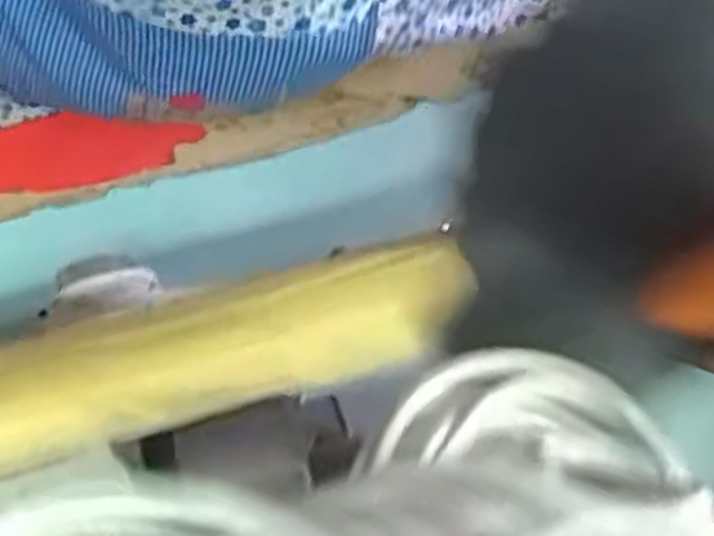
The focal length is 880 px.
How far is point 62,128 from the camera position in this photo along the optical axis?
1.454ft

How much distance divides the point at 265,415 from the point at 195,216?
0.185 metres

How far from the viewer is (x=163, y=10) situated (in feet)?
1.127

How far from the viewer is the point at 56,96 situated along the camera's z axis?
0.404m

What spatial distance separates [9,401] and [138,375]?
0.137ft

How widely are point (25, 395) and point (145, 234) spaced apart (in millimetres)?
174

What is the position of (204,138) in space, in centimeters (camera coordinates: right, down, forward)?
(-7.8, -6.6, 44.9)

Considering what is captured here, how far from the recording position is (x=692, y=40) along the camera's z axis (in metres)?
0.251

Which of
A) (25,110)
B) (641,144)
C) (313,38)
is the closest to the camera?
(641,144)

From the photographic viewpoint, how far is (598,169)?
26.0 cm

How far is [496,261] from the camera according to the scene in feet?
0.902

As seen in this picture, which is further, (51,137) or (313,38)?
(51,137)

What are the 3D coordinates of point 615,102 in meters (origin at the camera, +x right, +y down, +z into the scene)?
(0.072, -0.046, 0.258)

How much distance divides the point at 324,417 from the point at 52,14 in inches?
8.71

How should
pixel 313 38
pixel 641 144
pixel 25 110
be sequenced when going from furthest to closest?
pixel 25 110, pixel 313 38, pixel 641 144

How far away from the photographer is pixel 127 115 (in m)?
0.403

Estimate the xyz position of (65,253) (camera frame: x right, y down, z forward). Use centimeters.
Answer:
(-14.6, -0.7, 42.9)

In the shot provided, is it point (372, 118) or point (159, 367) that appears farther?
point (372, 118)

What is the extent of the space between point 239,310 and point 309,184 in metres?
0.166

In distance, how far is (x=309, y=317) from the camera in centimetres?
28.5

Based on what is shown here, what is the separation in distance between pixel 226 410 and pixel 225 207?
182 mm

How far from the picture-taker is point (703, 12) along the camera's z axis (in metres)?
0.250
